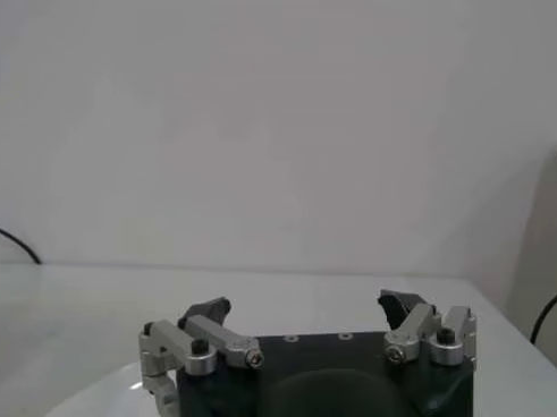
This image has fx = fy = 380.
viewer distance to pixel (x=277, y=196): 58.8 cm
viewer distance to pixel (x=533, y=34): 49.9 cm
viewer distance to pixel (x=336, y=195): 57.9 cm
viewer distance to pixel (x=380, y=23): 51.2 cm
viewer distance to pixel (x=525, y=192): 55.0 cm
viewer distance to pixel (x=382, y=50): 52.1 cm
